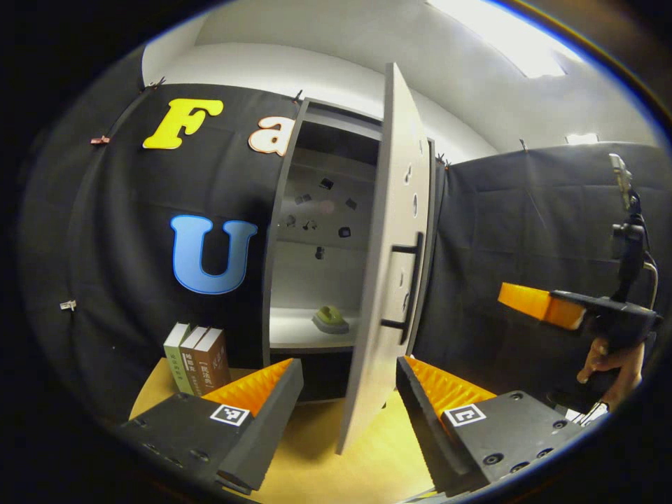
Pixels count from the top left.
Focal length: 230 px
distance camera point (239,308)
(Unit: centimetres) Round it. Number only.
81
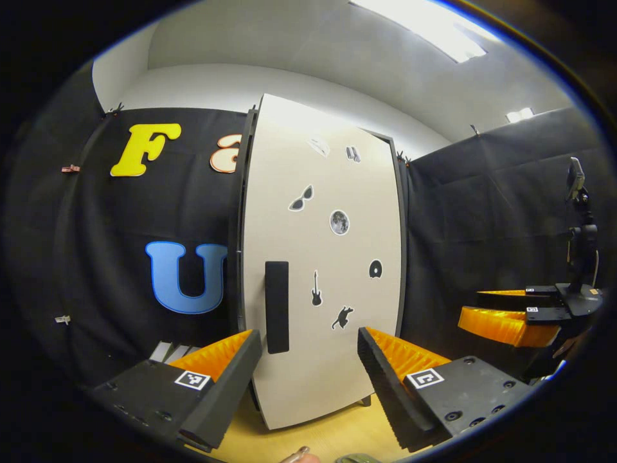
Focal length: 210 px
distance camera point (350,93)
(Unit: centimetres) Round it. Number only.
141
